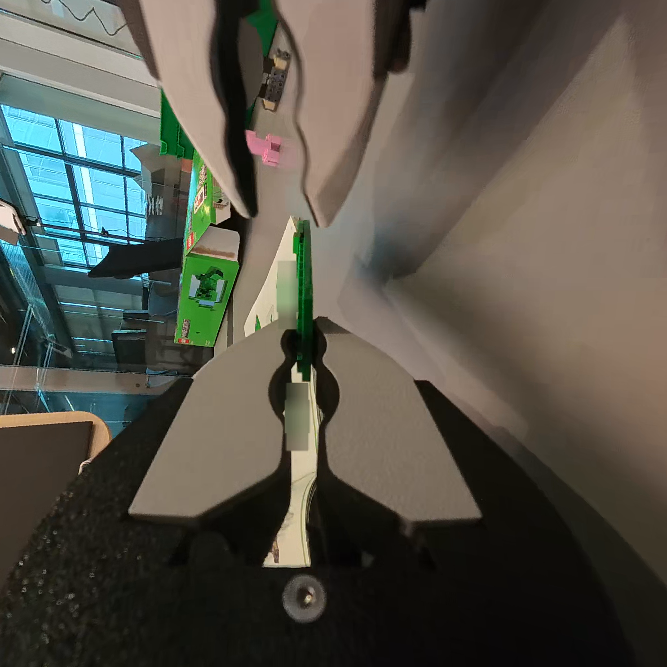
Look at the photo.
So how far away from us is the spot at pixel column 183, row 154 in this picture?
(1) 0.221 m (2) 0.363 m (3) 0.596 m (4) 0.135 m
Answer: (3)
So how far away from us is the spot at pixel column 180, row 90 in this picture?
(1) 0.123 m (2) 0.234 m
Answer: (1)
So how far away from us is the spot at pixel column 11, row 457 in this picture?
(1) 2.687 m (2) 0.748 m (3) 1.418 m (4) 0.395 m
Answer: (4)
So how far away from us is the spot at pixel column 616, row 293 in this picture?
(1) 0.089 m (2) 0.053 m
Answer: (1)
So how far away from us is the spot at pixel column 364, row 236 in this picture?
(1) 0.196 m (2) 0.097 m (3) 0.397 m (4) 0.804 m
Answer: (1)
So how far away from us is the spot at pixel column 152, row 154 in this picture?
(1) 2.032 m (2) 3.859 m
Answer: (2)
